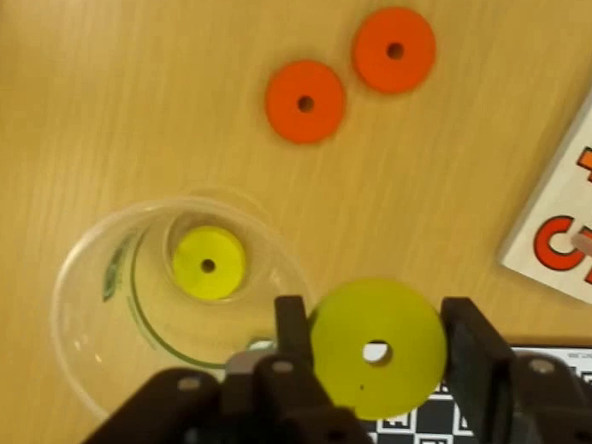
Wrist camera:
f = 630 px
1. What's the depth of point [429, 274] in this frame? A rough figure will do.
approx. 322 mm
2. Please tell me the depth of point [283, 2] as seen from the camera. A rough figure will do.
approx. 291 mm
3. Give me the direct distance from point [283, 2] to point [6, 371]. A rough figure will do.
approx. 241 mm
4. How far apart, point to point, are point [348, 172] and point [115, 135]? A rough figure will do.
approx. 115 mm
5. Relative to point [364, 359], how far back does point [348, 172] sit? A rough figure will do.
approx. 145 mm
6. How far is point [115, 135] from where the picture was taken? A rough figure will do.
approx. 304 mm
